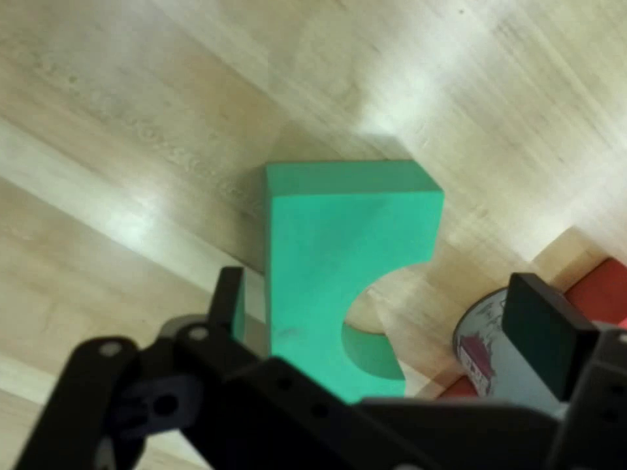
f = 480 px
The photo places the surface at (386, 219) at a depth of 20.7cm.
The photo places the green block at (308, 261) at a depth of 21.0cm.
The photo places the surface at (625, 367) at a depth of 11.0cm.
The photo places the surface at (620, 264) at a depth of 28.1cm.
